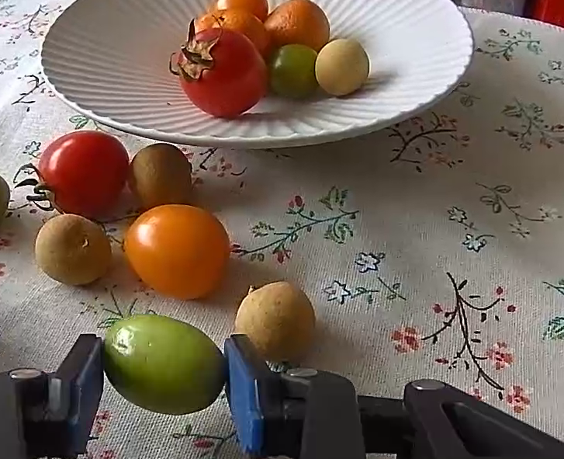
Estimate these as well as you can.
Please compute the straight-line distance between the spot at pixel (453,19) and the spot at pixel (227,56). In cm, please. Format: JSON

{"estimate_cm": 12.3}

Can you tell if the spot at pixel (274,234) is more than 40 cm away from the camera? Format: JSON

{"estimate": false}

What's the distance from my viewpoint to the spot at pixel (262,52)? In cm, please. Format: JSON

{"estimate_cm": 26.9}

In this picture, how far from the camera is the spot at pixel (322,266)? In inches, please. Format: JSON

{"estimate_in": 8.4}

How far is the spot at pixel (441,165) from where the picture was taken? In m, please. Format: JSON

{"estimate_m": 0.257}

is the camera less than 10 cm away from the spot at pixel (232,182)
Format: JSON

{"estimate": false}

